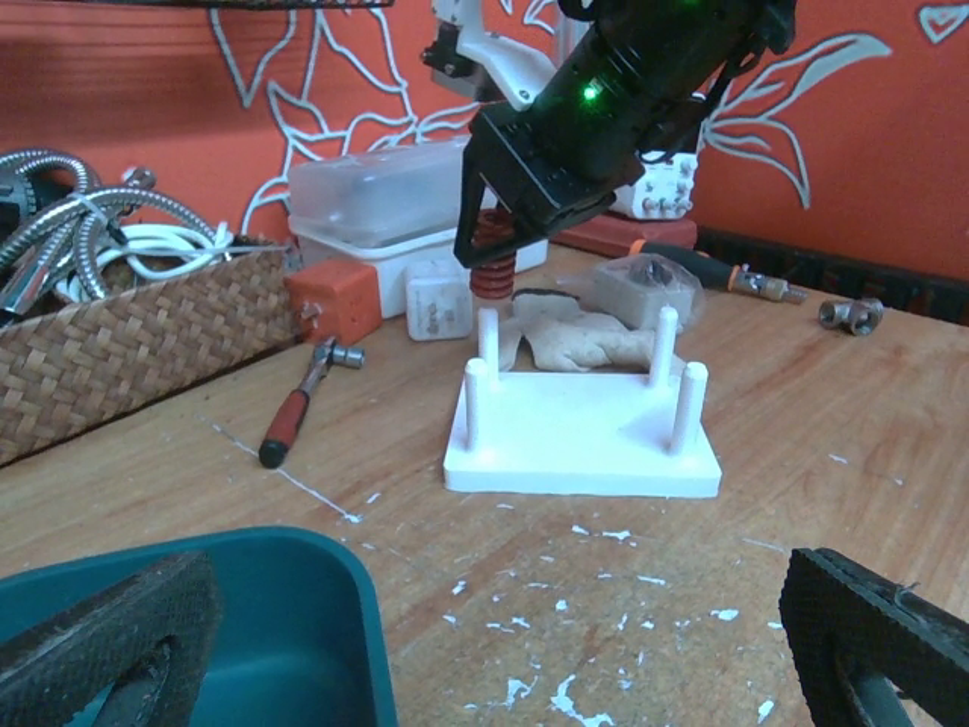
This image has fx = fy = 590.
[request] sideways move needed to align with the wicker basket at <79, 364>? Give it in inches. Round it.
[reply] About 11 in left.
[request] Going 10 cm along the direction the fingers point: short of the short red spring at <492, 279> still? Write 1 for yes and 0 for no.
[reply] 1
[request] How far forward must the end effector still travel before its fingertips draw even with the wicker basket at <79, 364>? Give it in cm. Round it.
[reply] That'd be 27 cm.
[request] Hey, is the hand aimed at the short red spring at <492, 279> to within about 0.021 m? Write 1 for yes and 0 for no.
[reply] 0
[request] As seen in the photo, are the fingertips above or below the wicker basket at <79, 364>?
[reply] The fingertips appear below the wicker basket at <79, 364> in the photo.
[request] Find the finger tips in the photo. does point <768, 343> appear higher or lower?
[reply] In the photo, point <768, 343> appears higher than the finger tips.
